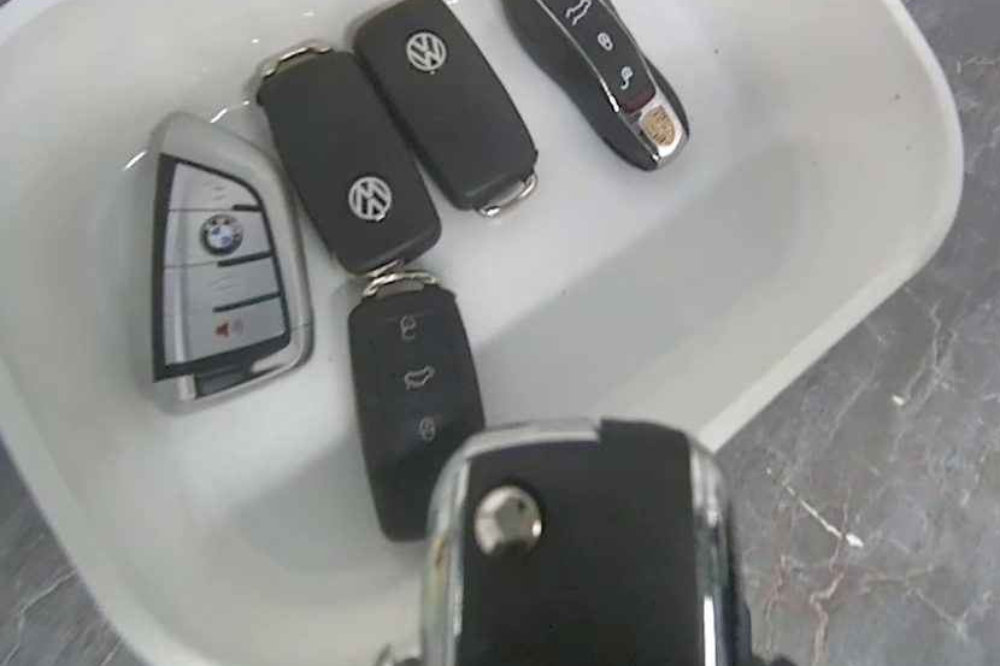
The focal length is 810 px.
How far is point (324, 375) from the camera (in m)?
0.23
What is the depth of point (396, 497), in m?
0.22
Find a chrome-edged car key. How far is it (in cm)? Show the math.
Location: (562, 15)
Endpoints: (554, 79), (626, 26)
Span in the image = sqrt((626 - 554)^2 + (79 - 26)^2) = 89 px
Actual span ≈ 2.8 cm
Depth = focal length * actual span / span in the image = 810 * 2.8 / 89 = 25.5 cm
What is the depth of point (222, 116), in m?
0.24
